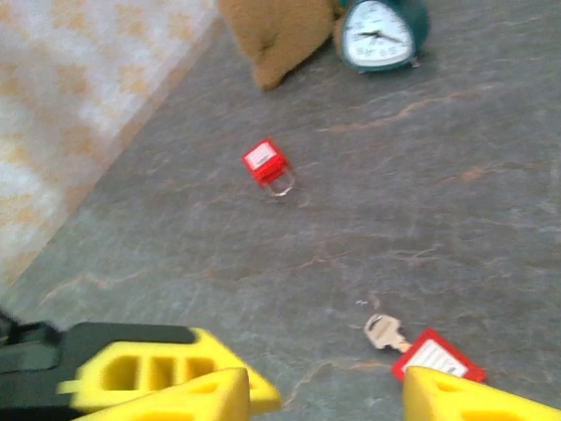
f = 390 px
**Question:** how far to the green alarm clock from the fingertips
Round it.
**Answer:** 41 cm.

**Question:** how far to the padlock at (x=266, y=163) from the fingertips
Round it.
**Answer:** 35 cm.

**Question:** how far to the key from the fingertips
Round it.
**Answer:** 20 cm.

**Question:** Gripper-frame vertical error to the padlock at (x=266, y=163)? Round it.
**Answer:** 4 cm down.

